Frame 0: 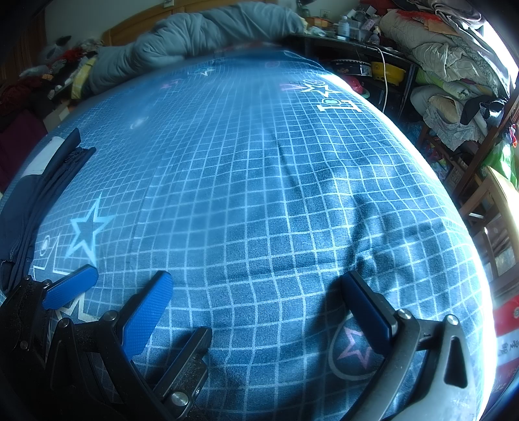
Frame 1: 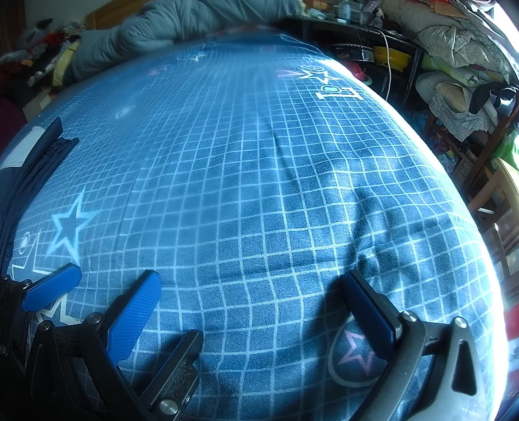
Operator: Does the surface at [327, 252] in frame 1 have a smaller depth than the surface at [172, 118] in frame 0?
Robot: Yes.
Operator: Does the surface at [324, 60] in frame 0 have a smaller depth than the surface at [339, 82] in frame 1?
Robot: No.
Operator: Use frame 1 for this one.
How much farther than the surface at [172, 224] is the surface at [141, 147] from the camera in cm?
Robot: 6.5
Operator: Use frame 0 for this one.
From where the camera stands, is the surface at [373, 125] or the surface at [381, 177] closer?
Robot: surface at [381, 177]
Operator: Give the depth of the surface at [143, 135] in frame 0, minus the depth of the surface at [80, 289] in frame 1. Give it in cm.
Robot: 14.7
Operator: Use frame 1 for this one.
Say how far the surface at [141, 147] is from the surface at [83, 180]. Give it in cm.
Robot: 8.0
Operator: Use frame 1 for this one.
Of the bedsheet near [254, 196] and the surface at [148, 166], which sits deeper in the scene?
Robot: surface at [148, 166]
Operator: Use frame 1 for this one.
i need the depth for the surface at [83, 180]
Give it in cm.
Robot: 18.0
